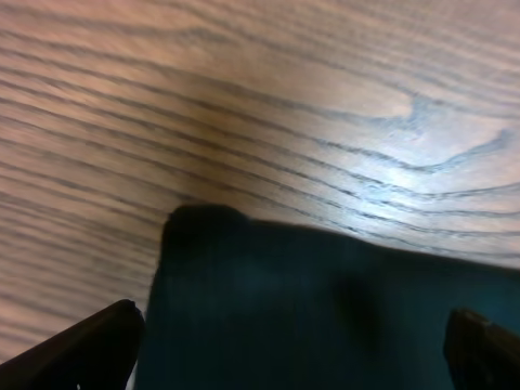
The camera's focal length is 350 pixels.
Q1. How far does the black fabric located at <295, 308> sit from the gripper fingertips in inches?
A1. 1.7 inches

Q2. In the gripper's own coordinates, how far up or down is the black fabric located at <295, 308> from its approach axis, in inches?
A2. 1.1 inches down

